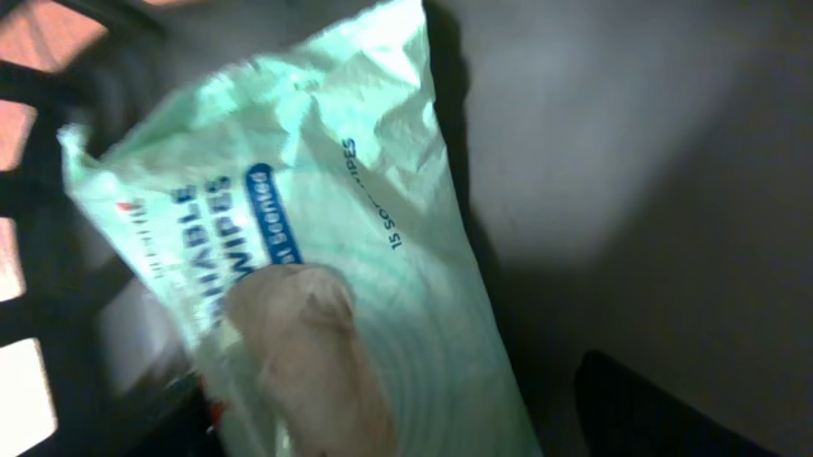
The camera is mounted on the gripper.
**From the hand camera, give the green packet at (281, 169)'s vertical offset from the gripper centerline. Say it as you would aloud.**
Up: five centimetres

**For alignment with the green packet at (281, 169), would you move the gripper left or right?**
Left

